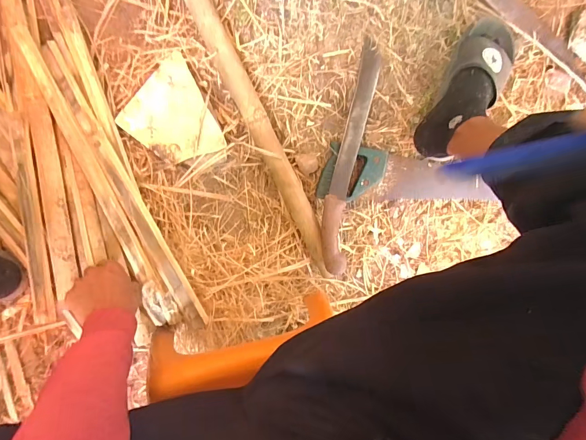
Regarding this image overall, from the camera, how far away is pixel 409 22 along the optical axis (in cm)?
61.6

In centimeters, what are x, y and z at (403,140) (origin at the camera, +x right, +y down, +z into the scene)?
(20.6, -14.8, 64.8)

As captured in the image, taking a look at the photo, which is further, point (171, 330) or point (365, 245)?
point (365, 245)

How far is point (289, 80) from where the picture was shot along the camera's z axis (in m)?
0.608

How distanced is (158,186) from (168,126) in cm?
10.0

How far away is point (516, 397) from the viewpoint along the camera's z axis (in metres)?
0.287

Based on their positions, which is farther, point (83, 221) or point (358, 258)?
point (358, 258)

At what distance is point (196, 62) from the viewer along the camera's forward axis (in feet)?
1.912

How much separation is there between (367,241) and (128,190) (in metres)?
0.429

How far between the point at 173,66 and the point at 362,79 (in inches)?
12.74

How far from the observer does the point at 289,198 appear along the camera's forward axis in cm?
60.8

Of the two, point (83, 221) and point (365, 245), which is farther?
point (365, 245)

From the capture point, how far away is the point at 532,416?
0.279 metres

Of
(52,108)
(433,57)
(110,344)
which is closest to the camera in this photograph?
(110,344)

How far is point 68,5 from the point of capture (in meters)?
0.564

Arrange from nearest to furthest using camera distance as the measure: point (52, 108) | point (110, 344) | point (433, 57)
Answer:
point (110, 344) < point (52, 108) < point (433, 57)

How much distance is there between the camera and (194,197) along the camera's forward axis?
615 mm

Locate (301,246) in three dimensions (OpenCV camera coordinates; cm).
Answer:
(1.7, 4.9, 65.3)

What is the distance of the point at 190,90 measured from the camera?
1.872ft

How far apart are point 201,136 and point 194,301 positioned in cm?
26.9

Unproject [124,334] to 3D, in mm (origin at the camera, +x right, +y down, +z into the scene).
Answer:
(-187, 127, 386)

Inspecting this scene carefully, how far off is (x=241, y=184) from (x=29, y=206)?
1.078 feet

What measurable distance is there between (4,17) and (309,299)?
0.657 meters
